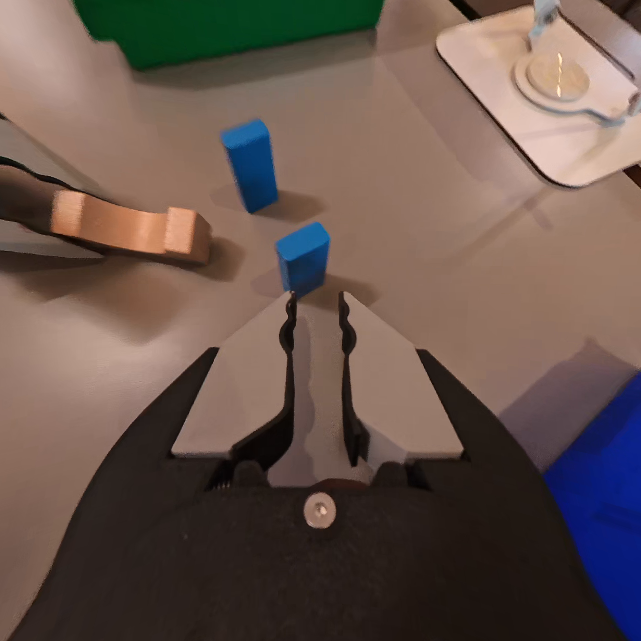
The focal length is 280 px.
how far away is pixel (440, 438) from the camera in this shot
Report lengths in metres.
0.066 m
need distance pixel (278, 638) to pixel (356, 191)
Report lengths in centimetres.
26.1 cm
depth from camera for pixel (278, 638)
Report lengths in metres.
0.037 m
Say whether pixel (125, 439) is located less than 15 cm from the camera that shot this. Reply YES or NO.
YES
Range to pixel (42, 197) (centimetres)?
22.5 cm
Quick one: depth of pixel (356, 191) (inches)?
9.6 in
